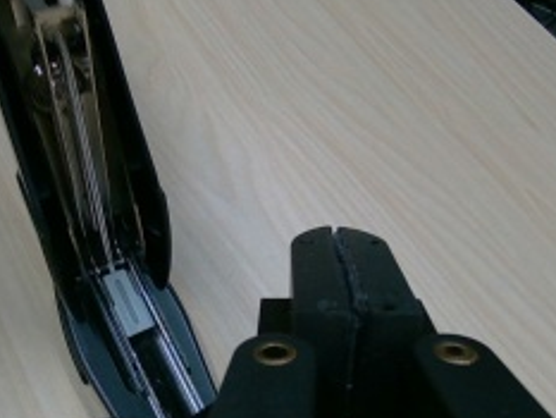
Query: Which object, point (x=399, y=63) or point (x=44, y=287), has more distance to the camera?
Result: Point (x=399, y=63) lies farther out.
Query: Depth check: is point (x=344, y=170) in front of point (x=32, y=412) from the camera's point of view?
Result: no
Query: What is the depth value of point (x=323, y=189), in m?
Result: 0.321 m, roughly.
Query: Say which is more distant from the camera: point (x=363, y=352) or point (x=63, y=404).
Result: point (x=63, y=404)
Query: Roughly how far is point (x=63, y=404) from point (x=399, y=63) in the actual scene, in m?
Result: It comes to 0.328 m.
